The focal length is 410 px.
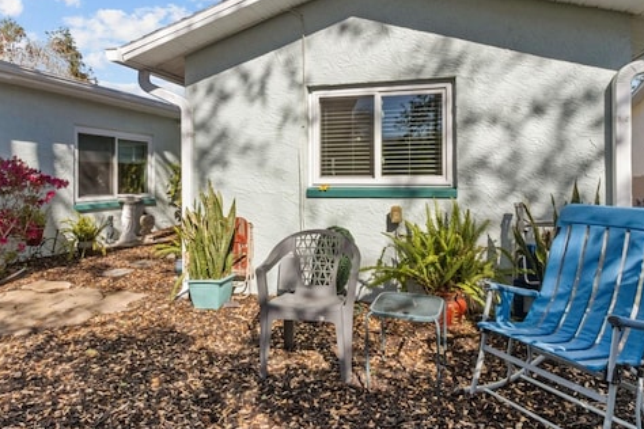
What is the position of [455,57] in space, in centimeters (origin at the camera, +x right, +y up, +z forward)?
(144, 169, 434)

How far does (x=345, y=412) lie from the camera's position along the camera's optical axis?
265cm

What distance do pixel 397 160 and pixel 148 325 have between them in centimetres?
315

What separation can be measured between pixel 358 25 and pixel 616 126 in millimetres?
2837

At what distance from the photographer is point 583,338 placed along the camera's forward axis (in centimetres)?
258

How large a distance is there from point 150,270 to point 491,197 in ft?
16.6

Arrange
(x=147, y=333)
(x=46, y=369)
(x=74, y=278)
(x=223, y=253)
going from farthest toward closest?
(x=74, y=278), (x=223, y=253), (x=147, y=333), (x=46, y=369)

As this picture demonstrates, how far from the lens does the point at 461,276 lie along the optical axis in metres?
4.03

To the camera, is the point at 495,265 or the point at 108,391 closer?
the point at 108,391

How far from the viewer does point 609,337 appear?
8.29 feet

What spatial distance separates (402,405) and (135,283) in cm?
442

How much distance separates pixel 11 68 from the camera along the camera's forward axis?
6077 mm

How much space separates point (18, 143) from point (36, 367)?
5013 mm

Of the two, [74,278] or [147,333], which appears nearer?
[147,333]

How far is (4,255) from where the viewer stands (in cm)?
638

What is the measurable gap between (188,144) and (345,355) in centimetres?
343

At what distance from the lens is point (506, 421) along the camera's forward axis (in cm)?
252

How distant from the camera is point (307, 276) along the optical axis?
151 inches

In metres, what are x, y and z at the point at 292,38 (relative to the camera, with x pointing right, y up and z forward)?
(-0.35, 2.10, 4.80)

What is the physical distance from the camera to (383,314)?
9.50 feet

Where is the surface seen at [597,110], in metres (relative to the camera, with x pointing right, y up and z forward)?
(2.71, 1.03, 3.99)

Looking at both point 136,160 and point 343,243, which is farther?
point 136,160

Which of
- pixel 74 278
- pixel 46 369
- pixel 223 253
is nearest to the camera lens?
pixel 46 369
